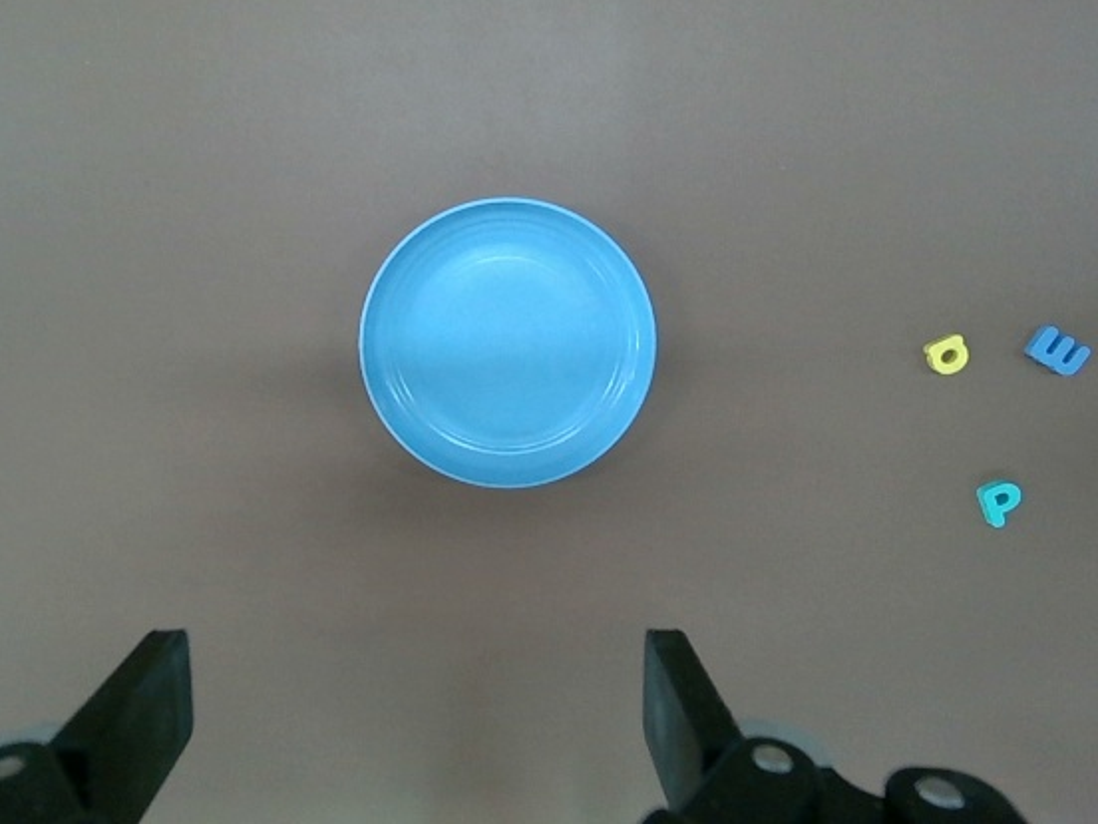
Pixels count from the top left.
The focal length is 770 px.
I need the width of the blue plate near (508, 325).
Options: 4.2 inches | 14.2 inches | 7.7 inches | 26.1 inches
Answer: 7.7 inches
